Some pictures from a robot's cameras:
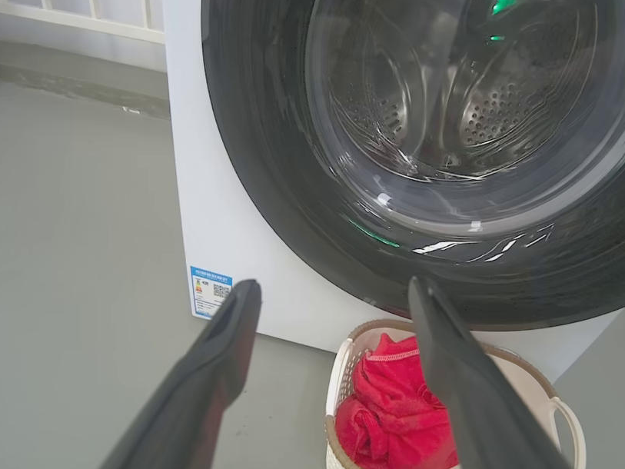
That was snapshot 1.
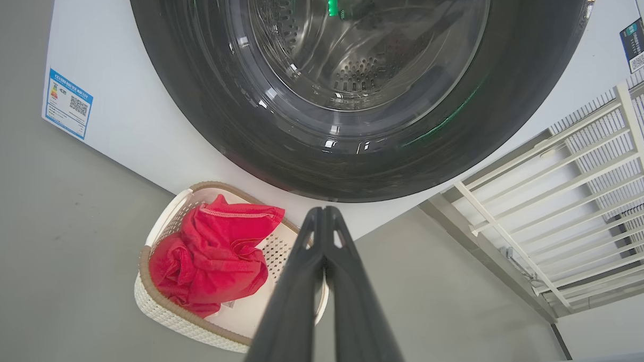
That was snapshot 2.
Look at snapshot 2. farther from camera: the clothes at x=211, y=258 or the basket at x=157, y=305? the clothes
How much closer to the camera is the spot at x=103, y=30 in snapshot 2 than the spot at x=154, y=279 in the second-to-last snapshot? 40.7 cm
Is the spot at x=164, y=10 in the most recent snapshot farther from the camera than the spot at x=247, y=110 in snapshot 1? nope
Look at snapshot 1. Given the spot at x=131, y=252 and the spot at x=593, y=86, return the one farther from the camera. the spot at x=131, y=252
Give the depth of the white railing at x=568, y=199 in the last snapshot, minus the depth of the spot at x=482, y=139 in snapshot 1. 84.2 cm
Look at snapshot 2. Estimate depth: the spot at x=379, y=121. about 38.8 cm
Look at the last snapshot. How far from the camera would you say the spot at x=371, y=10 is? about 32.3 cm
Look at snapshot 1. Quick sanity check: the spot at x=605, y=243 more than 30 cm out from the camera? yep
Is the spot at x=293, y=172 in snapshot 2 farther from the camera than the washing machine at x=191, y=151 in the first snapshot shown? nope
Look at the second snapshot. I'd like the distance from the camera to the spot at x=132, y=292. about 41.1 cm
